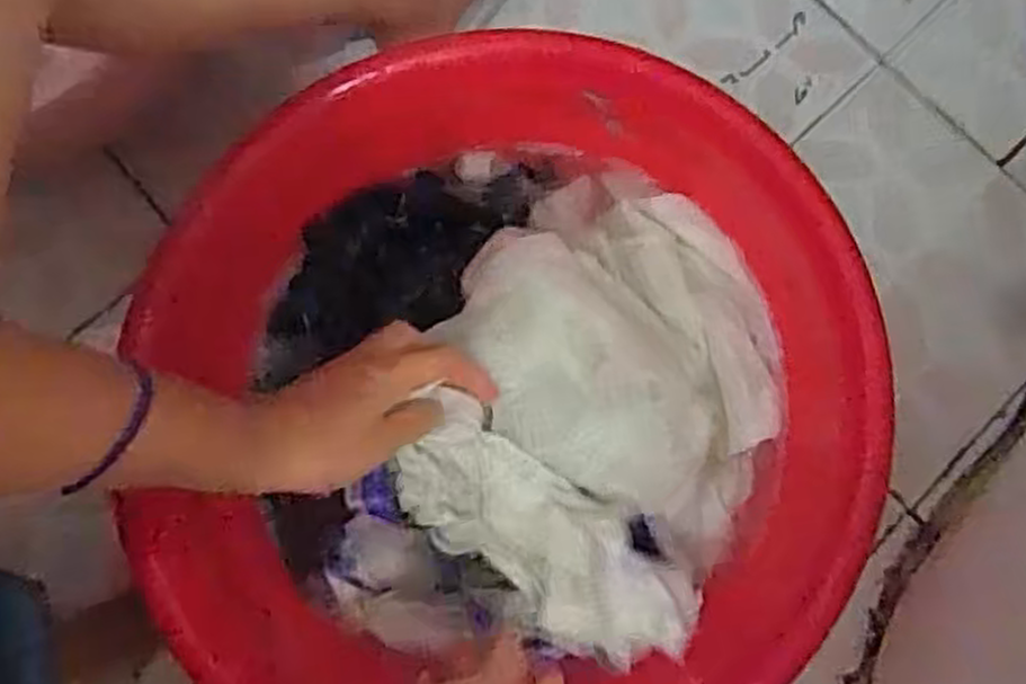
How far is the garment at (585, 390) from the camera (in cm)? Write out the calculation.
Opposite edges: (701, 211), (519, 619)
Real span ≈ 27.0 cm
Apparent span = √((701 − 519)² + (619 − 211)²) = 447 px
Focal length ≈ 880 px
Depth = focal length × real span ÷ apparent span = 880 × 27.0 ÷ 447 = 53.2 cm
